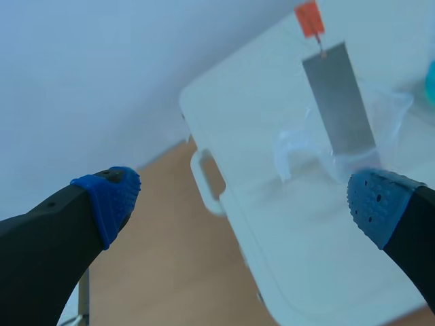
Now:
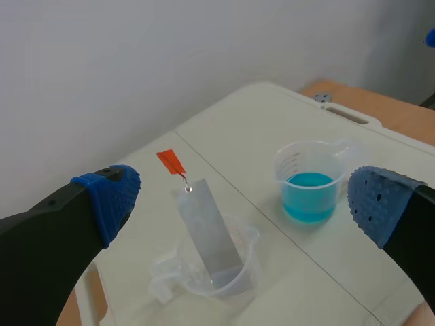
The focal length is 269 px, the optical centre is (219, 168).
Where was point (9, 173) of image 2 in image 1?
[122, 77]
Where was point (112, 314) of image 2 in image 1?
[230, 189]
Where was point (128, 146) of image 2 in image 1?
[225, 50]
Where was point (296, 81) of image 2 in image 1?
out of view
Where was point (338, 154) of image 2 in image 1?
out of view
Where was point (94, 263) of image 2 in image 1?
[207, 149]
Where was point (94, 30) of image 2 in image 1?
out of view
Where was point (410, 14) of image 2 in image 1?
out of view
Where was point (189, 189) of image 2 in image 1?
[323, 56]
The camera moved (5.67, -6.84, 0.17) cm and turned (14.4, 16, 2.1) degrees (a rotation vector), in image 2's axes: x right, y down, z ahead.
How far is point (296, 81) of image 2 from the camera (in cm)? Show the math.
Match in image 1: out of view, so can't triangulate
Depth ≈ 99.3 cm
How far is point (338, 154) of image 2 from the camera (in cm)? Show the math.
Match in image 1: out of view, so can't triangulate
Depth ≈ 36.3 cm
